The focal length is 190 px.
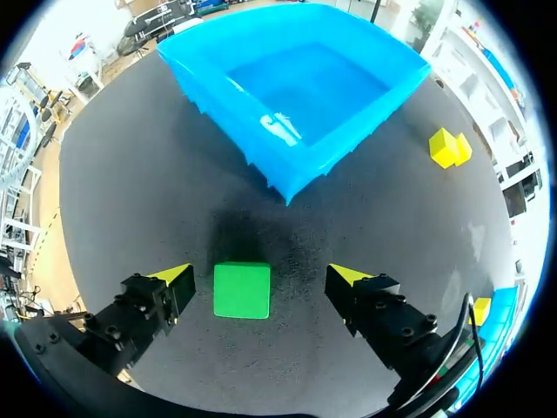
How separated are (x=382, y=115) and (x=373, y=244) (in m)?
0.091

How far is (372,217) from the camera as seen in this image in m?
0.121

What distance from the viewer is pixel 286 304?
10.9 centimetres

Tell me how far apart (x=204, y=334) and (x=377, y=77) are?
321 mm

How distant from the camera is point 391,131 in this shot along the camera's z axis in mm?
141

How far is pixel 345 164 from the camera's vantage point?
5.20 inches

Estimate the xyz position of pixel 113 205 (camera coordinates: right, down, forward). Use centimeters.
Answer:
(-14.4, 0.2, 12.8)

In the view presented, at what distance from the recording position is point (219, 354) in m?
0.098

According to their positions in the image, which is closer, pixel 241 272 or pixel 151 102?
pixel 241 272

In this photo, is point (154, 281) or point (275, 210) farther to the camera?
point (275, 210)

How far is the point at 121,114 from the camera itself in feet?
0.517

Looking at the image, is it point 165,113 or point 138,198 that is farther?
point 165,113

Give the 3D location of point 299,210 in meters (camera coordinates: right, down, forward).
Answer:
(0.022, 0.005, 0.124)

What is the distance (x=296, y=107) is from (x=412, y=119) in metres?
0.142

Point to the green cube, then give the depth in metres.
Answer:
[241,289], 0.084 metres

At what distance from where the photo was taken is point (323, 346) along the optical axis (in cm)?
9.9

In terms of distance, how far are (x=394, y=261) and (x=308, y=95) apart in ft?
0.537

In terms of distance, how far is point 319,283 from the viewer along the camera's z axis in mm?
111
